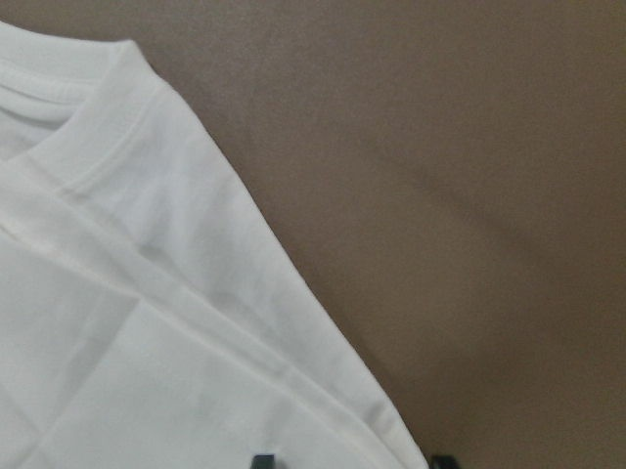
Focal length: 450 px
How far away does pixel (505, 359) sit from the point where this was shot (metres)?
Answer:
Roughly 0.152 metres.
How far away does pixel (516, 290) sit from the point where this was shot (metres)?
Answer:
Roughly 0.154 metres.
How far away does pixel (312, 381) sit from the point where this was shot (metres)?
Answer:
Roughly 0.159 metres.
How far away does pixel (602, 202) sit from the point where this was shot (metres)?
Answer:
Roughly 0.153 metres.
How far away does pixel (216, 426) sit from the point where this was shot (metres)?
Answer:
Roughly 0.163 metres.
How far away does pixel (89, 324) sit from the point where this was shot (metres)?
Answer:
Roughly 0.175 metres.
